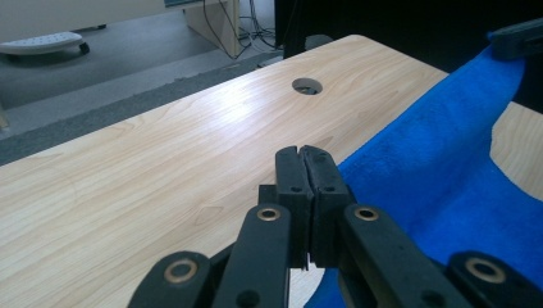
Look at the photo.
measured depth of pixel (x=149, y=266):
0.232 m
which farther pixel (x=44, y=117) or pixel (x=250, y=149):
pixel (x=44, y=117)
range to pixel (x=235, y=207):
0.278 m
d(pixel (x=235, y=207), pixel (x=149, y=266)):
0.090 m
